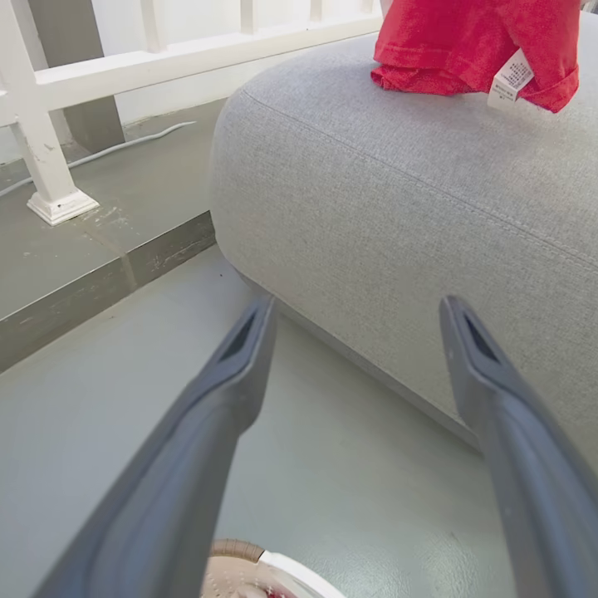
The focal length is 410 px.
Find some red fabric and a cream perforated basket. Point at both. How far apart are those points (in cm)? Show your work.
Red fabric: pixel (450, 40), depth ≈ 33.7 cm
Cream perforated basket: pixel (251, 571), depth ≈ 28.6 cm
Gap across the image ≈ 44.2 cm
Depth gap = 33.7 - 28.6 = 5.1 cm
Straight-line distance = sqrt(gap across the image^2 + depth gap^2) = sqrt(44.2^2 + 5.1^2) = 44.5 cm
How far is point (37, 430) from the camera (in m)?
0.449
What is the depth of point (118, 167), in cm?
71.0
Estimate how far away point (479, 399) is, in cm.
8.2
